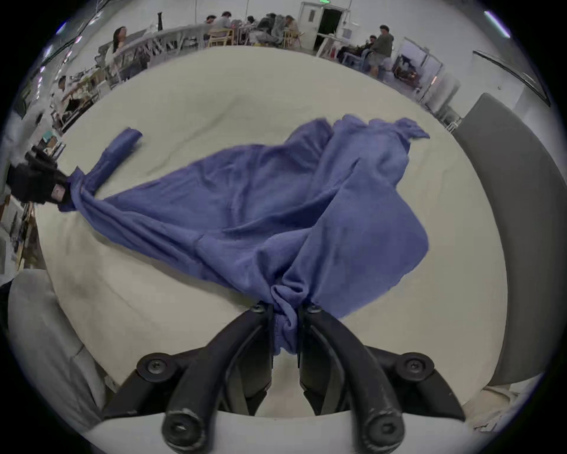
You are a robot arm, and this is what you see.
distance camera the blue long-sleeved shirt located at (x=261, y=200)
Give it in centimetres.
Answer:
11.9 centimetres.
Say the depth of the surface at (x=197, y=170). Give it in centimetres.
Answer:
12.5 centimetres.
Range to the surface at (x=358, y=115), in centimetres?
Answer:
30.2 centimetres.
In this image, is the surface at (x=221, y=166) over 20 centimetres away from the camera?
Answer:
No.
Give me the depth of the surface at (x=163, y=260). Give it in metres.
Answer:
0.105 metres.
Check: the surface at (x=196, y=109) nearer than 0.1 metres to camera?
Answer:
No.
